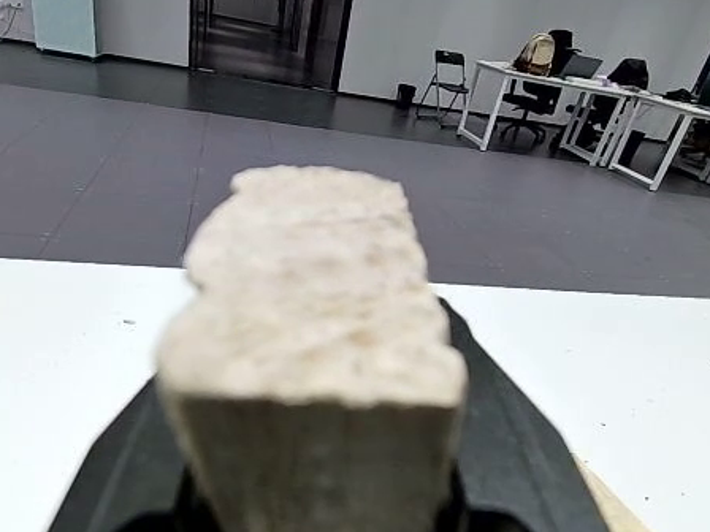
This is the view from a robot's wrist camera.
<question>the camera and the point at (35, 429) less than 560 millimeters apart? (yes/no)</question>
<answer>yes</answer>
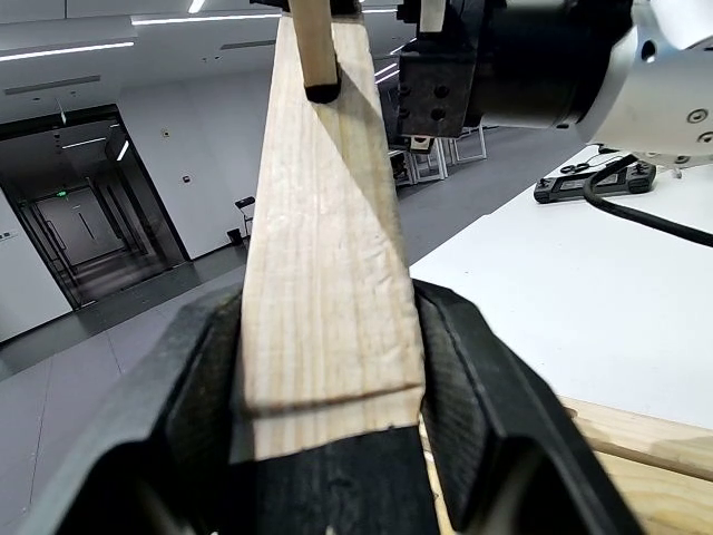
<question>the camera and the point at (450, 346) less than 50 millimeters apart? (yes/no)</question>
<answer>no</answer>
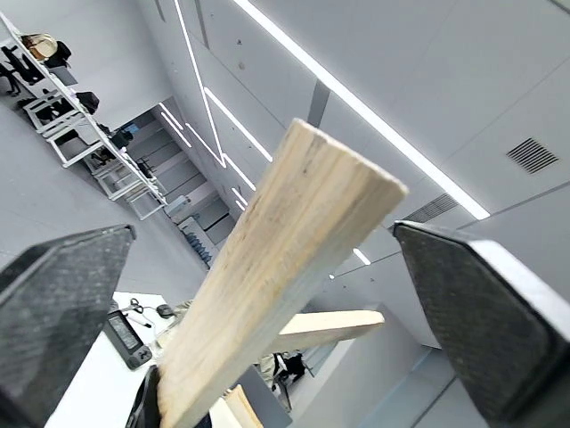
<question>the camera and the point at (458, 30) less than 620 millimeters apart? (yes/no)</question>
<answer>no</answer>
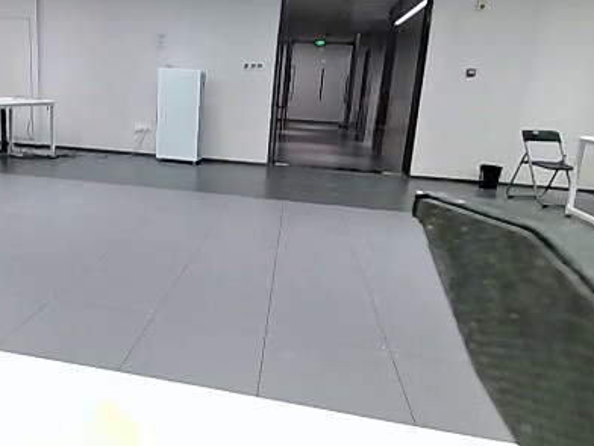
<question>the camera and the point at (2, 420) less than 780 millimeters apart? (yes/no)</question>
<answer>yes</answer>
